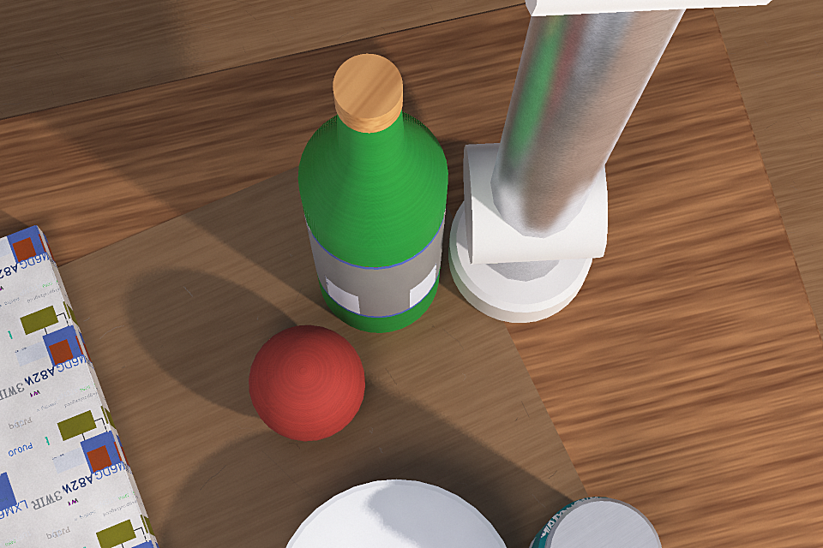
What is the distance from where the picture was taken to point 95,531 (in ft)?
2.743

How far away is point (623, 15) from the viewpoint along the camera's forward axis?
46.3 centimetres

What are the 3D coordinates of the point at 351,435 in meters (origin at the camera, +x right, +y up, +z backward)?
(-0.037, -0.099, -0.877)

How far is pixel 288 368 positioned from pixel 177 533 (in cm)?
13.0

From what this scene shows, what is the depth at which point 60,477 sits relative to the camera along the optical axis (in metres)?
0.844

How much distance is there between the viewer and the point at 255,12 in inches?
67.20

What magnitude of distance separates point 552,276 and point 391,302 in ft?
0.352

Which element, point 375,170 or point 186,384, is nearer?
point 375,170

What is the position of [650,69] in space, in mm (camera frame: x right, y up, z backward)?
(90, 77, -539)

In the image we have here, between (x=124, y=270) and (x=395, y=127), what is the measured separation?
1.063 feet

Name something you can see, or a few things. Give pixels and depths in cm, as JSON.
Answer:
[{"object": "bottle", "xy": [374, 201], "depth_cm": 68.8}]

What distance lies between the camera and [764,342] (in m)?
0.895

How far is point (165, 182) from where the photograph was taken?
0.921 metres

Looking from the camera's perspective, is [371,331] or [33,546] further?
[371,331]

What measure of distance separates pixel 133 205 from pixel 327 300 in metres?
0.143

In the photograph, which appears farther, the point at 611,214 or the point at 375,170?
the point at 611,214

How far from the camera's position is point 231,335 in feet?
2.931

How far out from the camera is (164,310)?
897 mm
